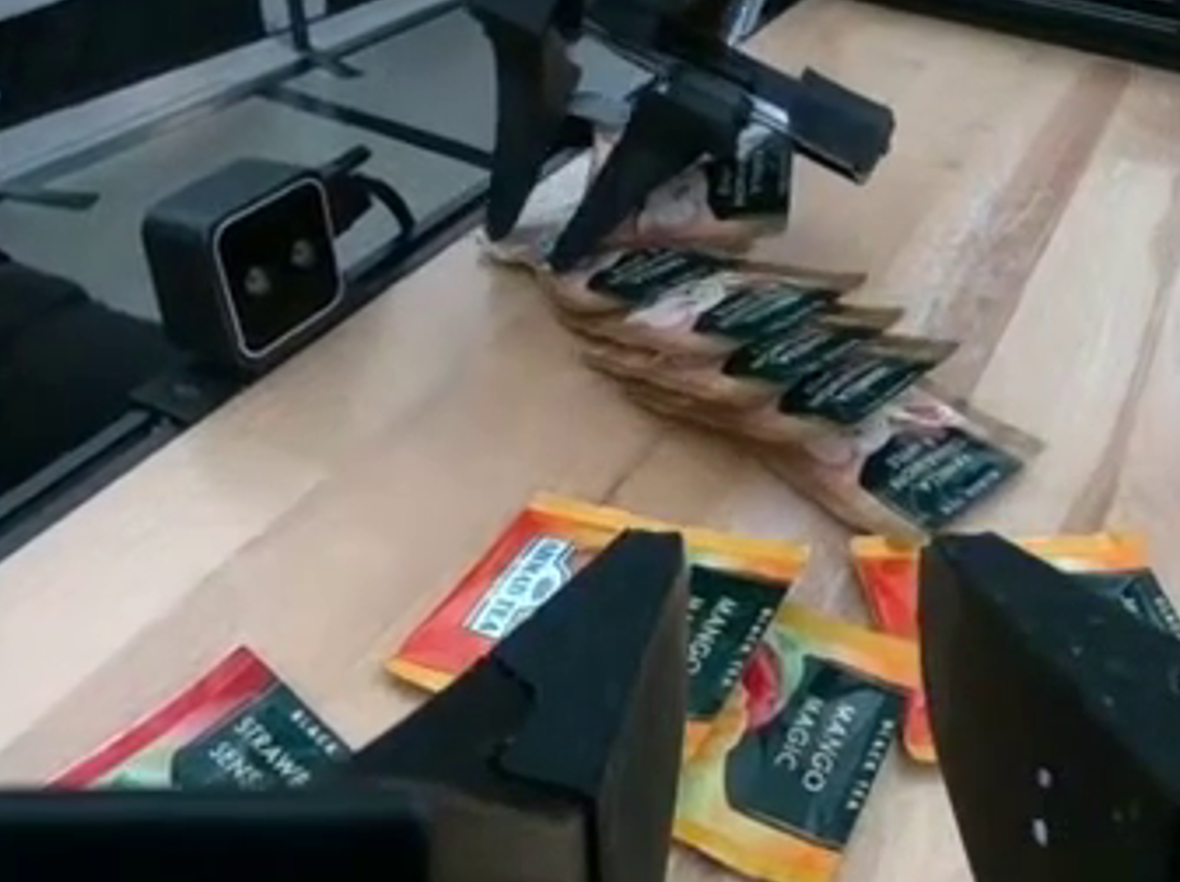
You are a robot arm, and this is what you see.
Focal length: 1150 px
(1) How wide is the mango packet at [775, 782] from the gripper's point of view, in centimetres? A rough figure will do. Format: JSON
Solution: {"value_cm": 3}
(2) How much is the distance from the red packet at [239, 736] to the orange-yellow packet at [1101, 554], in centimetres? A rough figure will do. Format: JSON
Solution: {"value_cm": 21}
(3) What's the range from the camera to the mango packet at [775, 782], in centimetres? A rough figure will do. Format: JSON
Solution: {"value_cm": 23}
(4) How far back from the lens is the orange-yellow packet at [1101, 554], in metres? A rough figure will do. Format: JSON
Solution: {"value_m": 0.29}
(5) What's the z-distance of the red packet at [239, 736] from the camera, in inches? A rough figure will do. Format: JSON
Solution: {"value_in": 9}
